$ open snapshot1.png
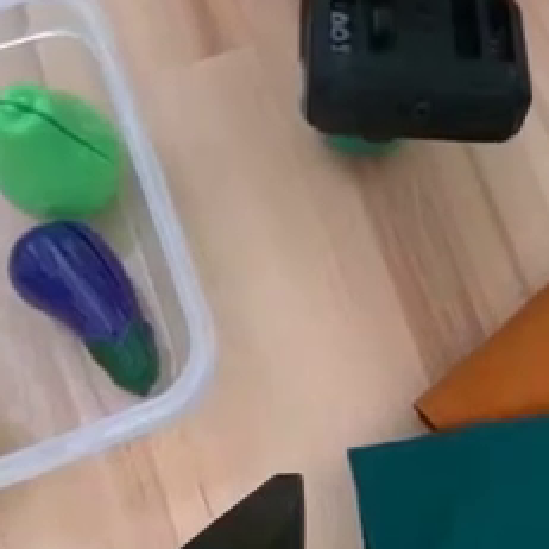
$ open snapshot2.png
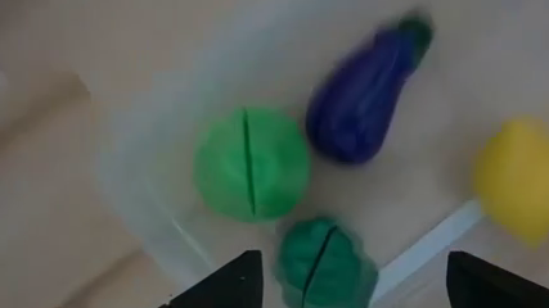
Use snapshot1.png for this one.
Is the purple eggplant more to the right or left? left
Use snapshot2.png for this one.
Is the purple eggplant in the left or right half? right
